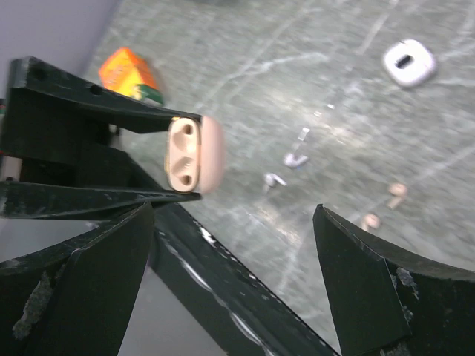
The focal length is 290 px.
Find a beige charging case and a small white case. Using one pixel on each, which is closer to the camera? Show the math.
Beige charging case: at (195, 147), depth: about 19.9 cm
Small white case: at (410, 63), depth: about 33.9 cm
Comparison: 19.9 < 33.9
Answer: beige charging case
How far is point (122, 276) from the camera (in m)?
0.112
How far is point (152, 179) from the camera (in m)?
0.522
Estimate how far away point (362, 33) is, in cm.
38.9
